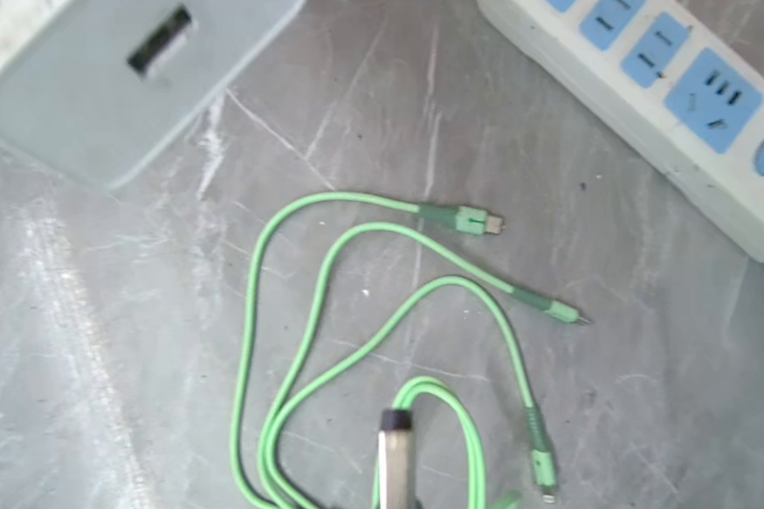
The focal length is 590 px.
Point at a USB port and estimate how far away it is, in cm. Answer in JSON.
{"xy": [161, 39], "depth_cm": 9.5}
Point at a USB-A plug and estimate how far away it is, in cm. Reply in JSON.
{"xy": [395, 474], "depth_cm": 7.4}
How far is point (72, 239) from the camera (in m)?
0.266
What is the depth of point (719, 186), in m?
0.255
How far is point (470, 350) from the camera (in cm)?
26.8
